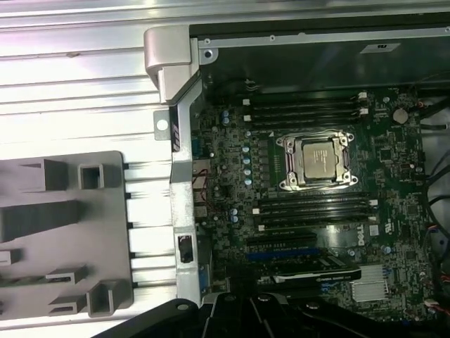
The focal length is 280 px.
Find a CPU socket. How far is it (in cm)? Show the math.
Location: (318, 158)
Endpoints: (285, 162), (348, 158)
Size in pixels = sqrt((348 - 285)**2 + (162 - 158)**2) = 63 px
Actual size ~ 8.2 cm
Depth = focal length * actual size / size in pixels = 280 * 8.2 / 63 = 36.4 cm
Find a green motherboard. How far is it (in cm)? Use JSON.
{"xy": [241, 165], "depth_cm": 35.7}
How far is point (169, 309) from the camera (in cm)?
10.4
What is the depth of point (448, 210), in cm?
36.6
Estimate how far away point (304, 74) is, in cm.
30.6
